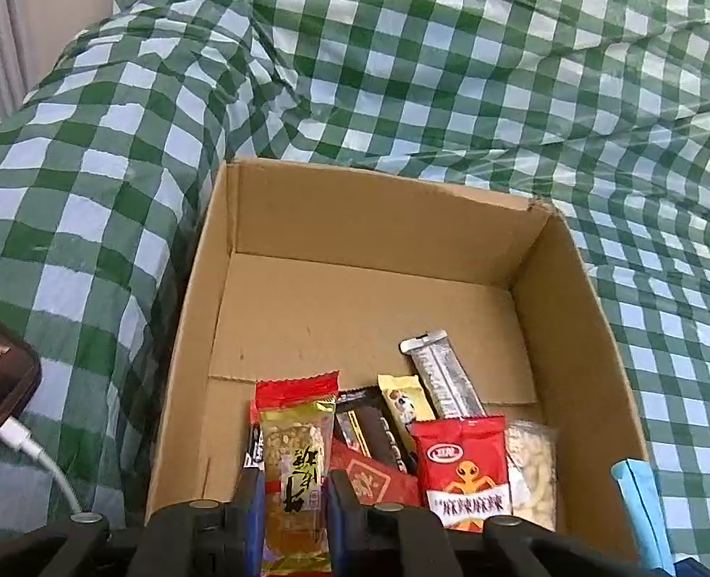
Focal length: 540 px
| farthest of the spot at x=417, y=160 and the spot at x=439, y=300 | spot at x=417, y=160 |
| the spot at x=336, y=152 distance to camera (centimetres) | 64 |
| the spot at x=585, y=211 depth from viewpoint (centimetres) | 66 |
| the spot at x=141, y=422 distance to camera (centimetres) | 31 |
